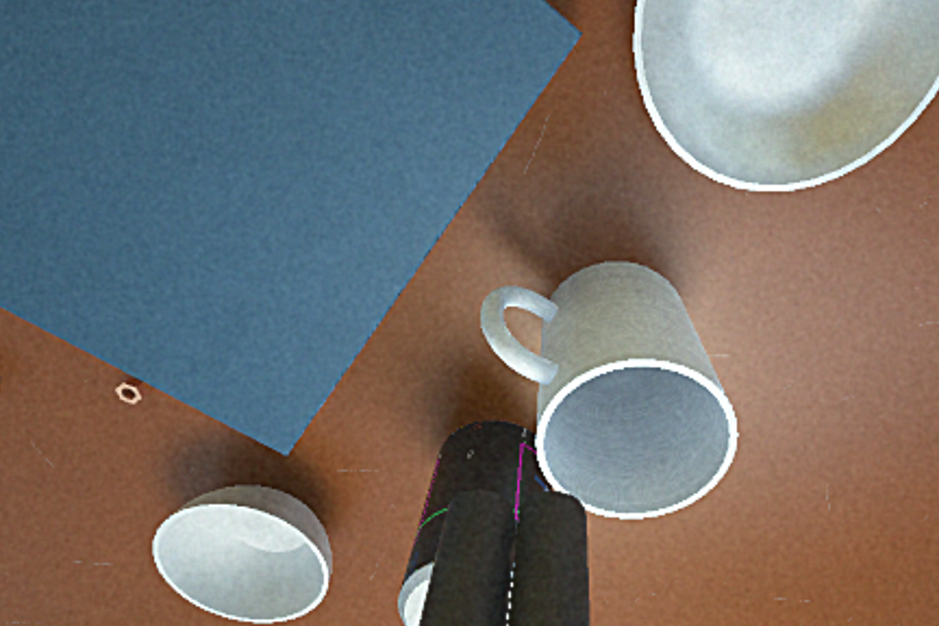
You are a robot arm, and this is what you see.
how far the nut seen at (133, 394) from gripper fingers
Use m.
0.333 m.

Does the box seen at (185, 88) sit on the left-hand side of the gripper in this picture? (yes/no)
Yes.

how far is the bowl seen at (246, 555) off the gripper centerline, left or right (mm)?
Left 212 mm.

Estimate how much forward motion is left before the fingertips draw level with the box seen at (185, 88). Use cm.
14.9 cm.

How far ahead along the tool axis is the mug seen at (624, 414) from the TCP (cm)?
16.8 cm.

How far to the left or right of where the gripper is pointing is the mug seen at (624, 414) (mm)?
Right 43 mm.

